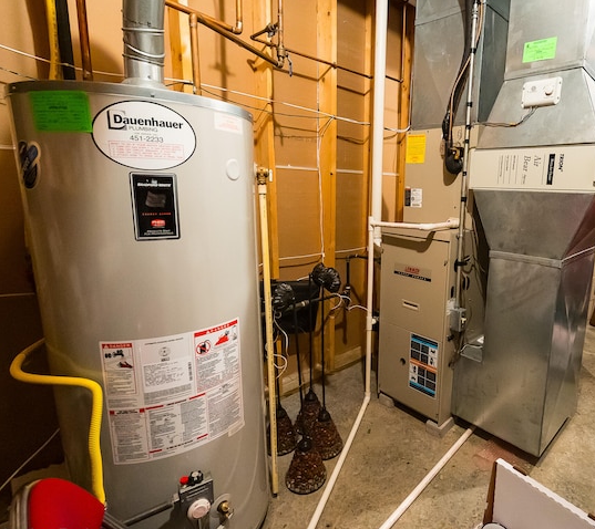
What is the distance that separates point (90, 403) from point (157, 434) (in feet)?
0.69

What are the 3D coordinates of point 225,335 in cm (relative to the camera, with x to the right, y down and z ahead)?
(-23, 22, 106)

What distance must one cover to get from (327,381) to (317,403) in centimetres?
57

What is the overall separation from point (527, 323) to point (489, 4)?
5.14 ft

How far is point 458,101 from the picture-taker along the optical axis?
5.59ft

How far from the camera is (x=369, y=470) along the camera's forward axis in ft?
5.63

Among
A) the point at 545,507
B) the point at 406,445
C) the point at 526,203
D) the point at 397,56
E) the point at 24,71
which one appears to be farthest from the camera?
the point at 397,56

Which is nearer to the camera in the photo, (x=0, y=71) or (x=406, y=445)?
(x=0, y=71)

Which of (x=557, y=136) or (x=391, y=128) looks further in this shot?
(x=391, y=128)

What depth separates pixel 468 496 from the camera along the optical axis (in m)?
1.57

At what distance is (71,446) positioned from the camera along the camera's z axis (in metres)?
1.07

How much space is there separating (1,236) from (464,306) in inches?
87.7

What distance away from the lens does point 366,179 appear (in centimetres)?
255

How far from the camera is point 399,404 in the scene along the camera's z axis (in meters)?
2.22

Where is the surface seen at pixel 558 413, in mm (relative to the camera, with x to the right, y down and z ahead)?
(1408, 799, 1837)

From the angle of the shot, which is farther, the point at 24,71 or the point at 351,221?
the point at 351,221

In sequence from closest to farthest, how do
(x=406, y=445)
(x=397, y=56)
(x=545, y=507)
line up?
1. (x=545, y=507)
2. (x=406, y=445)
3. (x=397, y=56)

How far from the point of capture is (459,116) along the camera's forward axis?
5.61 ft

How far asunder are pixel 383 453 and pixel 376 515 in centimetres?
37

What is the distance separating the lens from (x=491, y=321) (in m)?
1.78

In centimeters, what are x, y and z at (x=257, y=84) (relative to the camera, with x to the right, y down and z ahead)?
(-23, -103, 187)

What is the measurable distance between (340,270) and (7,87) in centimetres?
211

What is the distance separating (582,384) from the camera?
2440mm
